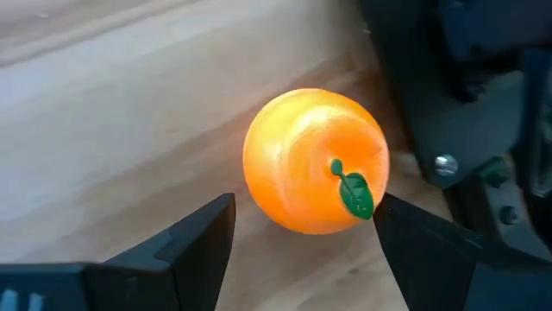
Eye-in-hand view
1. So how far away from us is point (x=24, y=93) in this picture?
Approx. 11 cm
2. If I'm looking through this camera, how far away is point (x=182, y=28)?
Approx. 12 cm
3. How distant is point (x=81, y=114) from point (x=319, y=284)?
Approx. 13 cm
